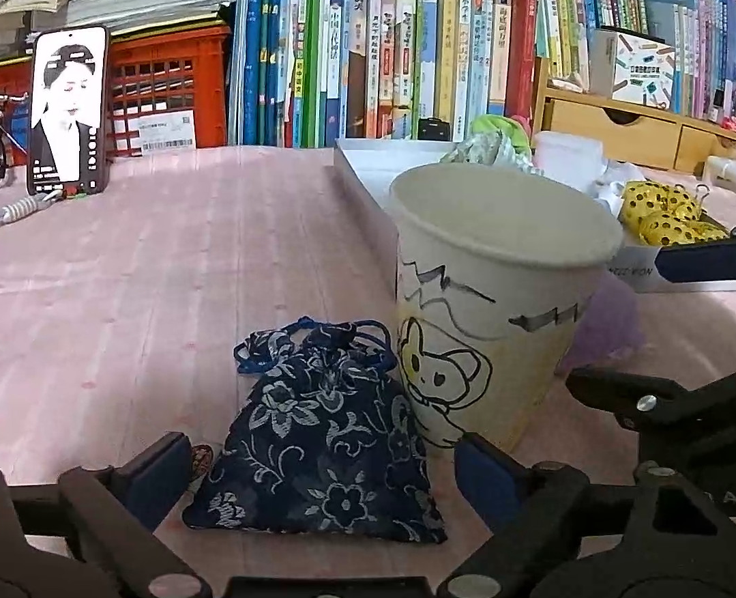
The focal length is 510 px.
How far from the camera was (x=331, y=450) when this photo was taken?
0.144m

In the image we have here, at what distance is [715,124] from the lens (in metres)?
0.628

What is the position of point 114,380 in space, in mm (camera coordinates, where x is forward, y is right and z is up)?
(196, -107, -34)

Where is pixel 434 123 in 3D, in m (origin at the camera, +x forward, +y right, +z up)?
(0.604, 0.084, 0.217)

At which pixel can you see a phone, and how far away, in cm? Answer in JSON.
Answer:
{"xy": [68, 112], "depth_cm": 38.3}

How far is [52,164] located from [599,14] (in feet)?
2.322

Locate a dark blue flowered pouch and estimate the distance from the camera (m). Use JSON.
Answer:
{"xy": [323, 439], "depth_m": 0.145}

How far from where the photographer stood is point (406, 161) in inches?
17.78

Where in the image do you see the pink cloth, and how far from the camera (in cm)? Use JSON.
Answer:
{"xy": [57, 323], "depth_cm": 22.7}

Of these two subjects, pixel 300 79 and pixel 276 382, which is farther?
pixel 300 79

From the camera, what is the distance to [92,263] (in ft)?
0.928

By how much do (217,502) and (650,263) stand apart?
27.8 cm

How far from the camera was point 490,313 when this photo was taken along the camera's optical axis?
13.6cm

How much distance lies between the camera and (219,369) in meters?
0.210

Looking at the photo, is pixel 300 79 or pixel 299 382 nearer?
pixel 299 382

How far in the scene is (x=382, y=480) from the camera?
0.144 m

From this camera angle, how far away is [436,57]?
57.2 cm

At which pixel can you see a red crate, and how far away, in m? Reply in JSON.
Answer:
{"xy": [168, 84], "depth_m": 0.453}

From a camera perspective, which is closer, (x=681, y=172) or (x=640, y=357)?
(x=640, y=357)

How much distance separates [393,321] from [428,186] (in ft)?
0.314

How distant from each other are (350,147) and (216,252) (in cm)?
18.7

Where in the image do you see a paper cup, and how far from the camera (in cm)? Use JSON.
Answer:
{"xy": [494, 310], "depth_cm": 13.6}
